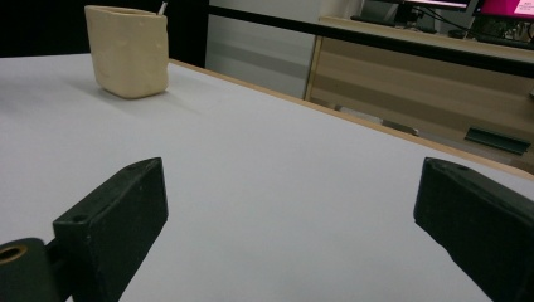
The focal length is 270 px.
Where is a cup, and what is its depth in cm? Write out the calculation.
Location: (129, 50)
Edge pixels: (91, 53), (167, 48)
Size in the image = sqrt((167 - 91)^2 + (53 - 48)^2) = 76 px
Physical size: about 10.0 cm
Depth = focal length * physical size / size in the image = 270 * 10.0 / 76 = 35.5 cm
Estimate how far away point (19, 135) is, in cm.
26.5
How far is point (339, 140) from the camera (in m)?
0.361
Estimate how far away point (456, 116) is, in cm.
124.4
